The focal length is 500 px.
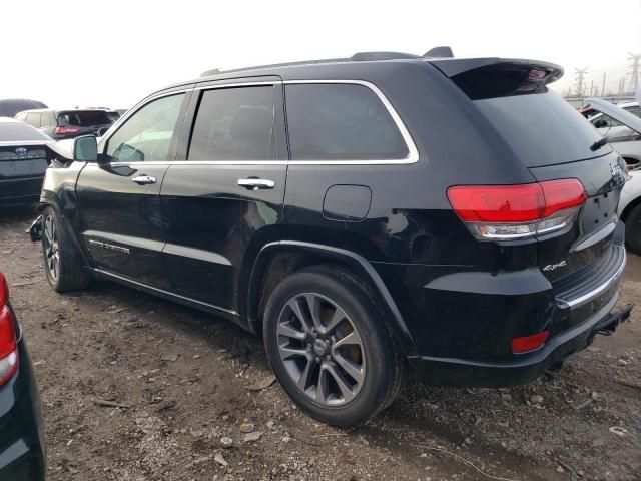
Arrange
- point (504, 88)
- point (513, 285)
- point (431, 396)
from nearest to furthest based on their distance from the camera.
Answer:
point (513, 285) → point (504, 88) → point (431, 396)

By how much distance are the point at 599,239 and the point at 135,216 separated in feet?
9.32

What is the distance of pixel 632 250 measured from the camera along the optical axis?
5.48 m

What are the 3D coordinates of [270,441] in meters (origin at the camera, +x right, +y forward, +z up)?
(-0.25, 2.51, -1.01)

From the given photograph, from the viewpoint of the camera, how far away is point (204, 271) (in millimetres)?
3072

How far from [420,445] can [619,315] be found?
120 centimetres

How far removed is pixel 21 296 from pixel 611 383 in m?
4.71

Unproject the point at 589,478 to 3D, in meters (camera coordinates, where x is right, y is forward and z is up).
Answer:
(1.19, 2.21, -1.05)

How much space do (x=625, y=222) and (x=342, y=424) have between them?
4428 mm

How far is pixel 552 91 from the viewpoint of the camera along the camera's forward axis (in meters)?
2.71

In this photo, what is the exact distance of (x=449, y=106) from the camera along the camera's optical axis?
214 cm

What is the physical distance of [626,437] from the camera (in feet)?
8.13

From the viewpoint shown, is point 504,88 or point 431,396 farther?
point 431,396

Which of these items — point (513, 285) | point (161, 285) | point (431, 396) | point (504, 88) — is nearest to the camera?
point (513, 285)

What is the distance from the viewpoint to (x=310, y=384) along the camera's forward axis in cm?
267

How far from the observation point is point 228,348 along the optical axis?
3.48 m

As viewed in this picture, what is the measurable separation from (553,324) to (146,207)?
2.56m

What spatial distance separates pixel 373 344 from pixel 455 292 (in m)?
0.49

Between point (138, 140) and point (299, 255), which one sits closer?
point (299, 255)

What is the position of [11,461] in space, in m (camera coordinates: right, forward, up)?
(-0.92, 1.50, -0.66)

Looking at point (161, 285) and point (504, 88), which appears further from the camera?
point (161, 285)

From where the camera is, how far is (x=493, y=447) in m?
2.43

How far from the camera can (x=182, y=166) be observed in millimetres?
3146
